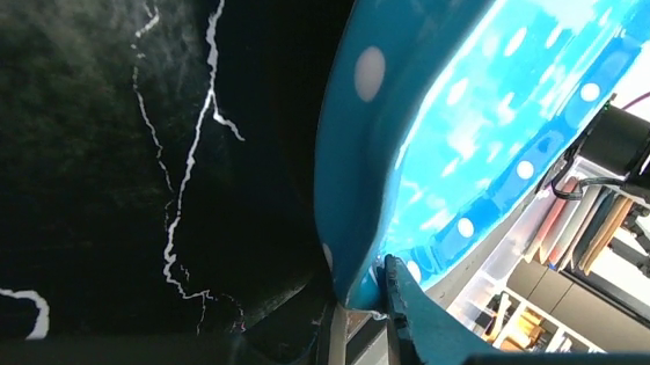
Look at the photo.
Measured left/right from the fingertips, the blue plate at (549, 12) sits 2.4 inches to the right.
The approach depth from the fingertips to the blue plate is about 2.6 inches.
